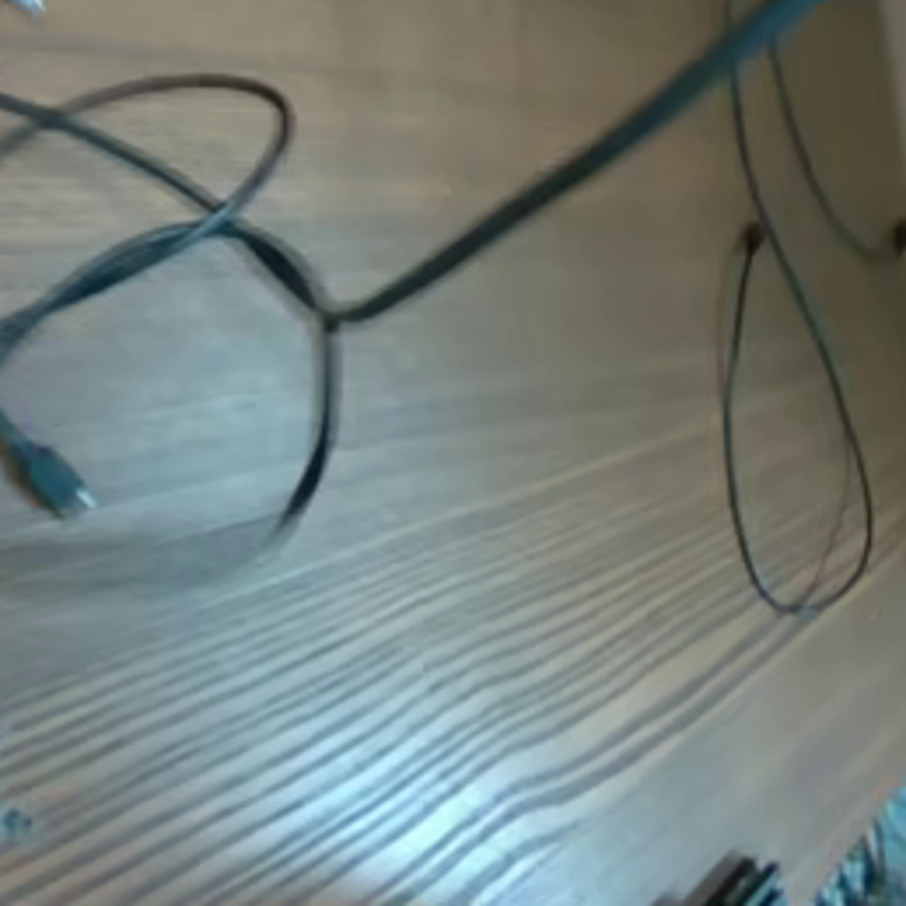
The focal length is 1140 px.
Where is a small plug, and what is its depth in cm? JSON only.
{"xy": [57, 487], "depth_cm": 31.7}
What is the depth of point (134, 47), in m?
0.35
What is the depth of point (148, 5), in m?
0.36
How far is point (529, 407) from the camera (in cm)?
48.7
